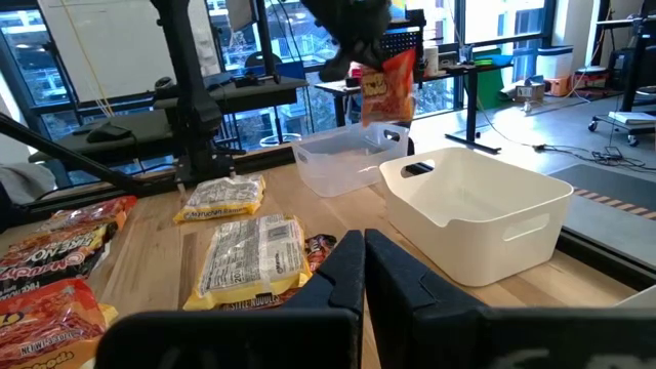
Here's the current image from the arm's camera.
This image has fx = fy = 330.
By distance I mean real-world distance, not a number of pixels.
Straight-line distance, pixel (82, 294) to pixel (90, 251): 154 mm.
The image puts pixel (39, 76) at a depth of 2904 mm.
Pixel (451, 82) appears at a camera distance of 4504 mm.
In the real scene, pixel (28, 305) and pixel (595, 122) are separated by 4170 mm, point to point.
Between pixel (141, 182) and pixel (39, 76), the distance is 3274 mm.
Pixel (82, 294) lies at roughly 314 mm from the camera.
